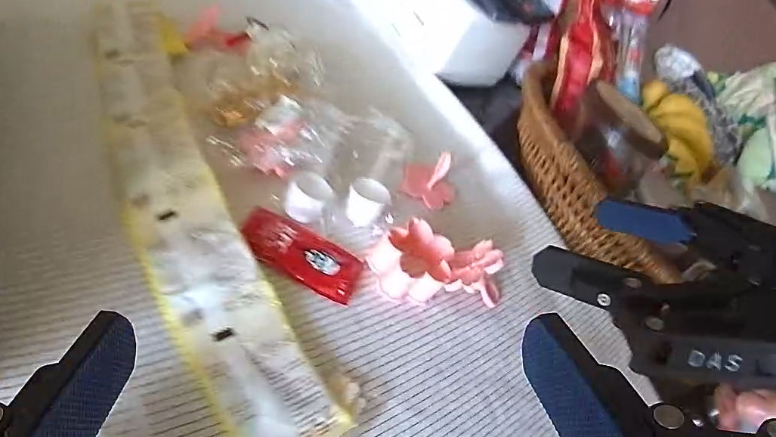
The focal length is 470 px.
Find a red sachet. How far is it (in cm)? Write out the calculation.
Location: (304, 254)
Edges: (244, 222), (358, 287)
Apparent size = sqrt((358 - 244)^2 + (287 - 222)^2) = 131 px
Actual size ≈ 7.8 cm
Depth = focal length * actual size / apparent size = 470 * 7.8 / 131 = 28.0 cm
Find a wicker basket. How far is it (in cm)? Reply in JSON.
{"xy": [565, 177], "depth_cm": 34.5}
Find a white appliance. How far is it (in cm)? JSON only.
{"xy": [444, 19], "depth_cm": 42.5}
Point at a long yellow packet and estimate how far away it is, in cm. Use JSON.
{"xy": [209, 254], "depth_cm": 24.5}
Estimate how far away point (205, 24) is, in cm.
39.3
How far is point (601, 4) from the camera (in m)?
0.377
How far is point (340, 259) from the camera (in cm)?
27.7
